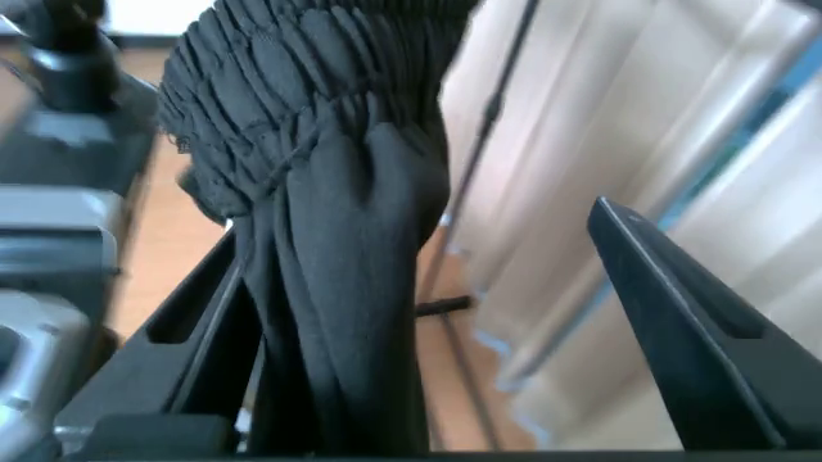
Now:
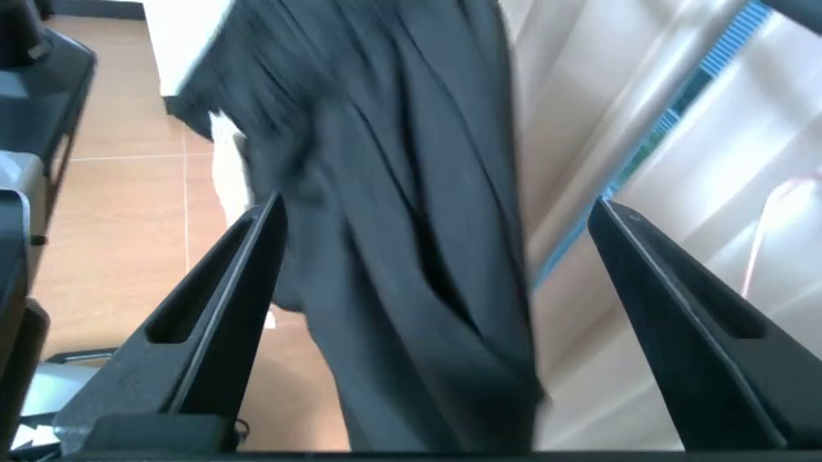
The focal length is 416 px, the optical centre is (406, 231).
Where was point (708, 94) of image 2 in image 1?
[781, 117]
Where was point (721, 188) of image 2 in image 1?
[797, 218]
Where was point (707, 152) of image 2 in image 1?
[780, 180]
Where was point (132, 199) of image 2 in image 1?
[190, 219]
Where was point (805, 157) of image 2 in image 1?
out of view
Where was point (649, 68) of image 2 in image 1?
[711, 92]
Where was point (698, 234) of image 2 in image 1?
[770, 267]
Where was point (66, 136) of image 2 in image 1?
[137, 173]
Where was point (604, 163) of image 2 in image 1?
[662, 189]
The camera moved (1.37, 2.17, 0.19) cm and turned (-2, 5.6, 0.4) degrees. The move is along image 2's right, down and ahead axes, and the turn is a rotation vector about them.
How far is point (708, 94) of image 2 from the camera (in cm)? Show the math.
In image 1: (781, 117)
Lens distortion: too large to triangulate
Depth ~ 55.0 cm
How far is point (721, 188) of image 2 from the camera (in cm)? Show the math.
In image 1: (797, 218)
Lens distortion: too large to triangulate
Depth ~ 56.5 cm
